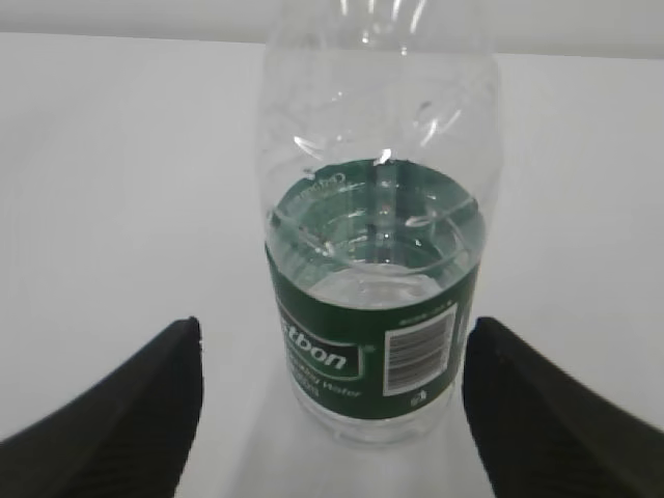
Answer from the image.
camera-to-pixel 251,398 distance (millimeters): 197
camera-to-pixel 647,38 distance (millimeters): 402
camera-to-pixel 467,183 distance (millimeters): 289
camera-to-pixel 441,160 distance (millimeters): 306
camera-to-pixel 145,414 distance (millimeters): 88
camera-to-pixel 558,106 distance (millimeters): 345
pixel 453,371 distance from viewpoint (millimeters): 163
